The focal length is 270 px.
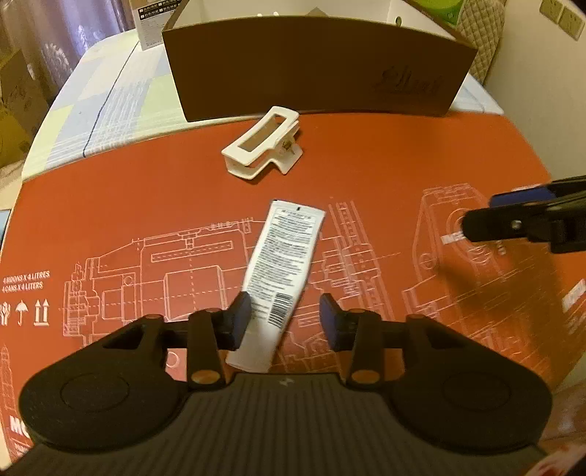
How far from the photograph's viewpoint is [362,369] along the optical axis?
64mm

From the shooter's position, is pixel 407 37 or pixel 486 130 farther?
pixel 486 130

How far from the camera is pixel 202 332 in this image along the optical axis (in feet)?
0.28

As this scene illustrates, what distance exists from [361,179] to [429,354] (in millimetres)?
210

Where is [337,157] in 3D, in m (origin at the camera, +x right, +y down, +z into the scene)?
(0.052, -0.076, 0.266)

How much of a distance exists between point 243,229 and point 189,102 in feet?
0.51

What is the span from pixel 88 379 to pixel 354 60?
1.007ft

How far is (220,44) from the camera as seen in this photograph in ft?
0.66

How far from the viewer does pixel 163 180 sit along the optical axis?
24.7 cm

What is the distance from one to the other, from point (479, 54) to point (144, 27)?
953 mm

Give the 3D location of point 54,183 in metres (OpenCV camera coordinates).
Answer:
(-0.290, -0.062, 0.244)

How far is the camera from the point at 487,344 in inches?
7.03

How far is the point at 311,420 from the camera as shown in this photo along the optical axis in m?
0.05

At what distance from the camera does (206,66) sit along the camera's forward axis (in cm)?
22.0

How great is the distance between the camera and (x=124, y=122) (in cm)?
28.5

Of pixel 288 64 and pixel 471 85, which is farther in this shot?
pixel 471 85

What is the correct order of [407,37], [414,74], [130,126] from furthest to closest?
1. [130,126]
2. [414,74]
3. [407,37]

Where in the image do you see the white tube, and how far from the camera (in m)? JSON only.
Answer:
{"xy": [282, 275], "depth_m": 0.195}

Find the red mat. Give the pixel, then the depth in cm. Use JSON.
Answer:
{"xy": [109, 204], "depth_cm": 23.2}
